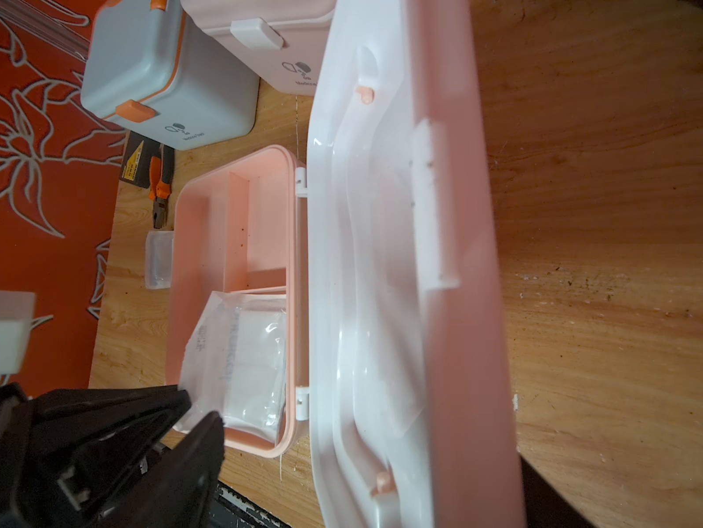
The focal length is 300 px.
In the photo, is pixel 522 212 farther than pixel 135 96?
No

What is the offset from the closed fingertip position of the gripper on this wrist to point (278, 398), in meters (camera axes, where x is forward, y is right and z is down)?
(0.128, -0.054, 0.046)

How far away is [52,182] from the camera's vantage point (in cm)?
61.9

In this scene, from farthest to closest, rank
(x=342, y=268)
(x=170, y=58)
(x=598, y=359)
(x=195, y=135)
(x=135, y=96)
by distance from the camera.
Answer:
(x=195, y=135)
(x=135, y=96)
(x=170, y=58)
(x=598, y=359)
(x=342, y=268)

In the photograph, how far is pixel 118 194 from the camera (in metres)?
0.682

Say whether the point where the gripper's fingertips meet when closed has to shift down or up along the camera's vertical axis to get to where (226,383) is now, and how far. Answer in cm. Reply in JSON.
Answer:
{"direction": "down", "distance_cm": 4.1}

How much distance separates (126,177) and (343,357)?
2.171 feet

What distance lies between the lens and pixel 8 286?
56.9 cm

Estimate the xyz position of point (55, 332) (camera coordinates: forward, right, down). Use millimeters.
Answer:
(628, -649, 140)

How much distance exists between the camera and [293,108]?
41.7 centimetres

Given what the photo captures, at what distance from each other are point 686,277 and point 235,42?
0.431m

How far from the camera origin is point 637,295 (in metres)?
0.218

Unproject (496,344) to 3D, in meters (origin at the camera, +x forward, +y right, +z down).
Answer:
(0.056, 0.027, 0.014)

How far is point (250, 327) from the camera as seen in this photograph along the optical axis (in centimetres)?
24.5

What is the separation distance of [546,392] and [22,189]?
92.8 cm

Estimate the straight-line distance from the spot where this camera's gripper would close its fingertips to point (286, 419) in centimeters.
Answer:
14.1

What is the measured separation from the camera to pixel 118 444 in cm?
19.1

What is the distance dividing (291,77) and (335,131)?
0.207 metres

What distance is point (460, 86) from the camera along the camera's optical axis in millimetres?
62

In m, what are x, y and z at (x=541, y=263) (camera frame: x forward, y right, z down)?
(0.249, 0.157, -0.001)

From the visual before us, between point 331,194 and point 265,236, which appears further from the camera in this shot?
point 265,236

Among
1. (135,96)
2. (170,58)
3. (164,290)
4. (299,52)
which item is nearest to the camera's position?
(299,52)

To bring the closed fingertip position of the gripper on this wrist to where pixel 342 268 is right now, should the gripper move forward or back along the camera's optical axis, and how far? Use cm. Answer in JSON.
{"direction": "forward", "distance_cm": 10.8}

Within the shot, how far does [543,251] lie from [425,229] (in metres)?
0.240

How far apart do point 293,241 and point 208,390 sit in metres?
0.131

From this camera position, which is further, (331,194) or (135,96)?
(135,96)

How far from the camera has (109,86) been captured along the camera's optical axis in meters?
0.366
